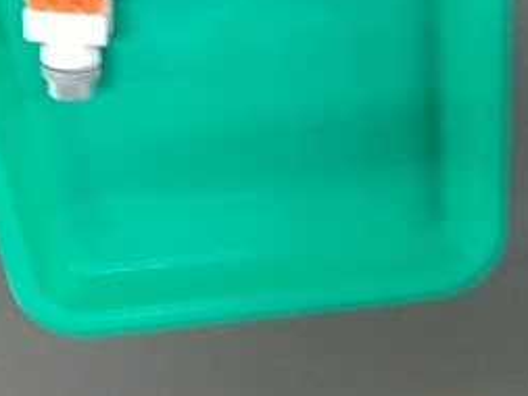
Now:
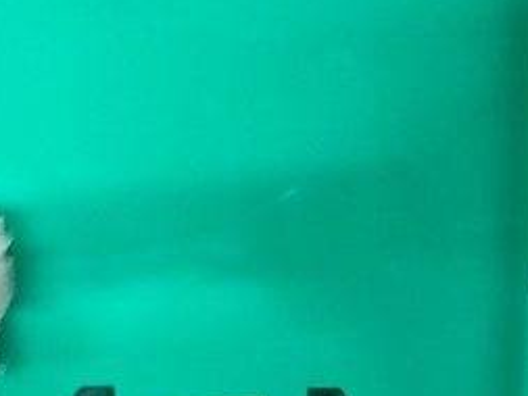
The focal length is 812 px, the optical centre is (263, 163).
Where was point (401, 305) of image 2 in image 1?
[358, 27]
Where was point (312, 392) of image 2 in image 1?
on the gripper
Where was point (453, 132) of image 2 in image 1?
out of view
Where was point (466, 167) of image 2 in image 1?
out of view
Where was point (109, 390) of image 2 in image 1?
on the gripper
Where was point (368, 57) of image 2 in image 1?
out of view
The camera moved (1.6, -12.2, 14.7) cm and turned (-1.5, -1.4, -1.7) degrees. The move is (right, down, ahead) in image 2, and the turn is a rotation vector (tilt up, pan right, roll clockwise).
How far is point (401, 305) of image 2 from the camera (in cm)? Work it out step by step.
Match in image 1: (358, 27)
Lens distortion: small
Without the rotation = (358, 27) rotated by (1.5, 1.4, 1.7) degrees = (383, 8)
Shift in y = 8 − 305 = -297 px
Pixels from centre = 8 − 163 = -155 px
Depth = (focal length × move down − pixels from centre × move ahead) ÷ shift = (812 × (-12.2) − (-155) × 14.7) ÷ (-297) = (-9906.4 − (-2278.5)) ÷ (-297) = -7627.9 ÷ (-297) = 25.7 cm
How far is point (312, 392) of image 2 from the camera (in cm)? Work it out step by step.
Match in image 1: it moves with the camera, so can't triangulate
Estimated depth ≈ 15.6 cm
